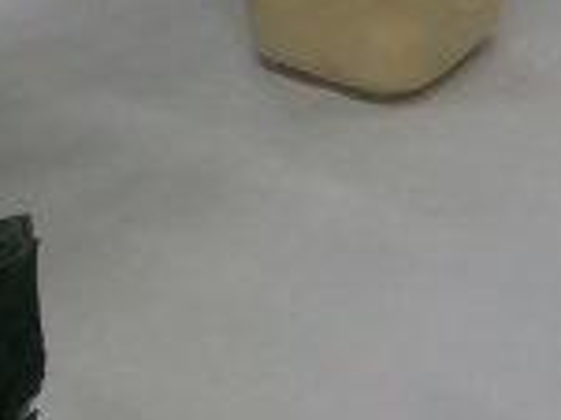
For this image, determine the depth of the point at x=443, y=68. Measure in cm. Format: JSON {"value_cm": 30.1}
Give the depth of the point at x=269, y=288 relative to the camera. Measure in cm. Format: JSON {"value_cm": 22.7}
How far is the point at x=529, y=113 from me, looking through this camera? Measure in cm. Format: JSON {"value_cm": 29.1}
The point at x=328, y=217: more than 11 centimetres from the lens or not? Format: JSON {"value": true}
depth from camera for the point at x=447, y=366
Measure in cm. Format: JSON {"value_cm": 20.0}
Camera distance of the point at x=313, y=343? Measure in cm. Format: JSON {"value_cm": 20.9}
